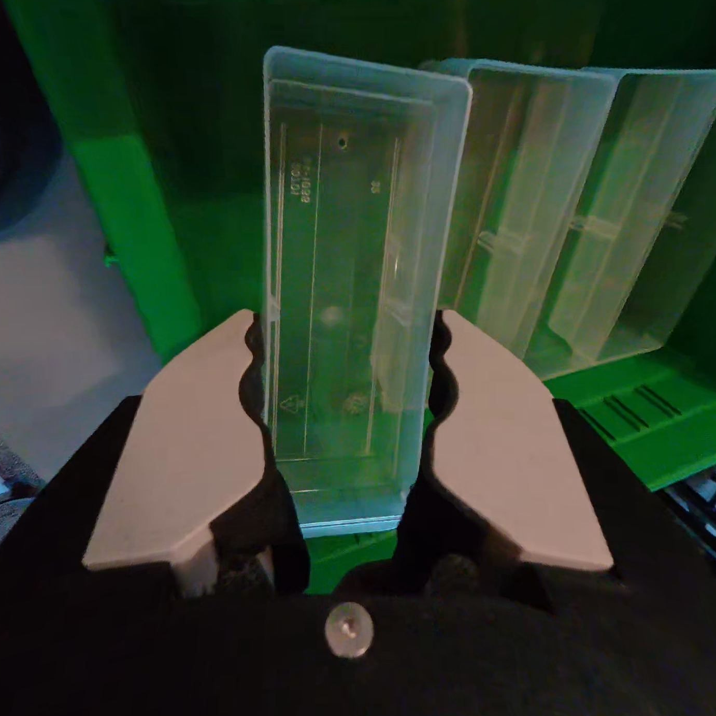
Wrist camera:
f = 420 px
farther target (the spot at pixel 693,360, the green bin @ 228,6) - the spot at pixel 693,360
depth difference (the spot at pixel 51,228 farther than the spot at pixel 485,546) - 6.9 cm
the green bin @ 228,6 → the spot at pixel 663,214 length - 19.1 cm
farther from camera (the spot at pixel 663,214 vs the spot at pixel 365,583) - the spot at pixel 663,214
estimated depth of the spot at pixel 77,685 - 4.6 cm
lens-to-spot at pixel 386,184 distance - 12.5 cm
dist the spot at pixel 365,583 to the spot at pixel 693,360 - 24.4 cm
